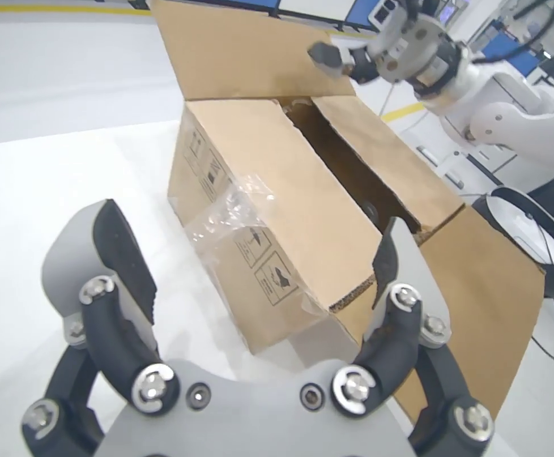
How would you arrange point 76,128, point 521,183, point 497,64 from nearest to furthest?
1. point 497,64
2. point 76,128
3. point 521,183

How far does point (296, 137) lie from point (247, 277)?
0.157m

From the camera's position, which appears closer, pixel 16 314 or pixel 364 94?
pixel 16 314

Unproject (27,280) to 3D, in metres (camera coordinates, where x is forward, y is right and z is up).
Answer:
(0.255, -0.257, -0.055)

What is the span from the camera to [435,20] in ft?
0.838

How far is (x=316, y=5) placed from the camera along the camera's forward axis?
115.52 inches

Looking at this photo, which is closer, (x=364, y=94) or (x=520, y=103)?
(x=520, y=103)

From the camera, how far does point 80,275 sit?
2.60 inches

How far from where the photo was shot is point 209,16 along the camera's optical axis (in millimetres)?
286

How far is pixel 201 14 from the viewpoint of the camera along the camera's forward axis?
0.278 metres

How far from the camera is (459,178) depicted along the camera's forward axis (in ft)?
7.879

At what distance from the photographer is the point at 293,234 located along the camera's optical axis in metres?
0.216

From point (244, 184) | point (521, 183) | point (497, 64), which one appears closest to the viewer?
point (244, 184)

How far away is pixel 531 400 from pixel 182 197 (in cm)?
194.9

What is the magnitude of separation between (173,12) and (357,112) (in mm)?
276

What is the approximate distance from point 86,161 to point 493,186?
3.267 meters

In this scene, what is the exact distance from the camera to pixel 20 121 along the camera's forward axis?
95.0 cm

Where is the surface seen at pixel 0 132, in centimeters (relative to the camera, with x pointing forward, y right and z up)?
(89.3, -106.9, 36.7)

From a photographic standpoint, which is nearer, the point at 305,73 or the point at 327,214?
the point at 327,214

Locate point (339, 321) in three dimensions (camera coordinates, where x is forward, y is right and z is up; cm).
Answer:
(19.3, 4.2, -6.3)

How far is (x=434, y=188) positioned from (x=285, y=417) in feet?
1.240

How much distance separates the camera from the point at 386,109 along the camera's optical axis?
2.663 metres

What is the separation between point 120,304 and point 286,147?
0.235 metres
